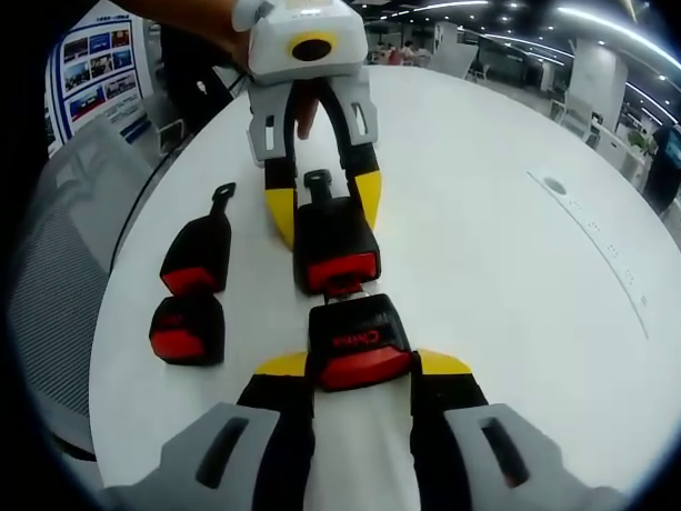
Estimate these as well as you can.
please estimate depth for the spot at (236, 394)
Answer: About 4.4 in.
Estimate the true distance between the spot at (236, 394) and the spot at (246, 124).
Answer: About 20.8 in.
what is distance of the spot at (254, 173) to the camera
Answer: About 10.9 in.
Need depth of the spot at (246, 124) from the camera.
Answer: About 17.6 in.
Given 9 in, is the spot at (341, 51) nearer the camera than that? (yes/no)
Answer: Yes.
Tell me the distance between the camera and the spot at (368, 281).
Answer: About 5.9 in.
